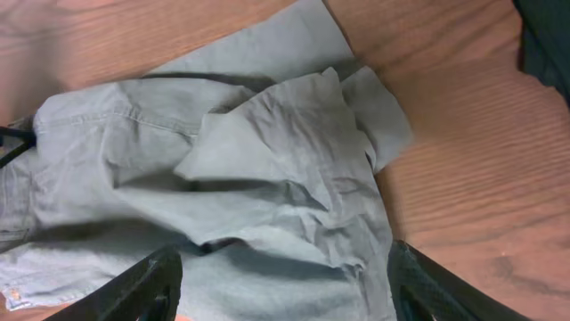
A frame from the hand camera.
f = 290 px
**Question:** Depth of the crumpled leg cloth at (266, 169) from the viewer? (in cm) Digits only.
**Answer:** 26.1

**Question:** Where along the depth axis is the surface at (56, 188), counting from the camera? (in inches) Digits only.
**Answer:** 13.8

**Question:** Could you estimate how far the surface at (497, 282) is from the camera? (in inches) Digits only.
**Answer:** 9.7

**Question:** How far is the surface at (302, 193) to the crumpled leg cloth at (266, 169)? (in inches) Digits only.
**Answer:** 1.5

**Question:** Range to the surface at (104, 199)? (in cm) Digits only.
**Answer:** 33.1

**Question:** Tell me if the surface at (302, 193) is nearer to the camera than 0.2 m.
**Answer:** no

